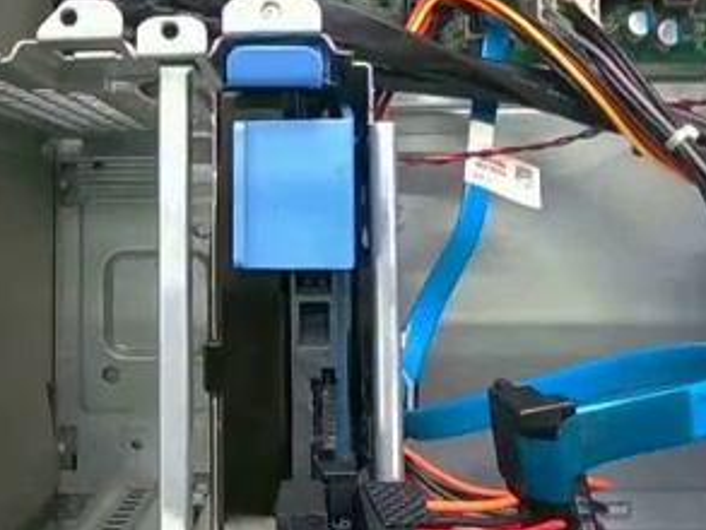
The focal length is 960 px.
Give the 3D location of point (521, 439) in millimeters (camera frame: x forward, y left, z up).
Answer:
(179, -30, -31)

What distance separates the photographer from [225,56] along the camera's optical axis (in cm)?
16.8

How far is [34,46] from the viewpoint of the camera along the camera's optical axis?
166 millimetres

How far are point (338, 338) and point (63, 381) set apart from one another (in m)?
0.17

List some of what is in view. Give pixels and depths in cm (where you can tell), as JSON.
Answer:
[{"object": "disk", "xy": [295, 201], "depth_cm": 16.6}, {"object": "blue data cable", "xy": [627, 401]}]

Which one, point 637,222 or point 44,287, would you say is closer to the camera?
point 44,287

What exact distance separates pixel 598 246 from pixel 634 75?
0.09 meters

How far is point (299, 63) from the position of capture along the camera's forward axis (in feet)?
0.53

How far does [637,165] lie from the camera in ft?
1.08

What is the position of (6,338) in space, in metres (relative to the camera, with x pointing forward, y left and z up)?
(0.259, 0.095, -0.020)

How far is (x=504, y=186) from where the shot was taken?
0.26 meters

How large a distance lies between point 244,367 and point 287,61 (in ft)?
0.18

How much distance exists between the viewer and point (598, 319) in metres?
0.33

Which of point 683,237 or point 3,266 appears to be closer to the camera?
point 3,266

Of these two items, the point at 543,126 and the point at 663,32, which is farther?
the point at 663,32

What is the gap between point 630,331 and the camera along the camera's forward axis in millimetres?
329

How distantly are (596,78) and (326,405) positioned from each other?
12.9 cm

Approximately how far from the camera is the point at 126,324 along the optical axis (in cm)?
32.0
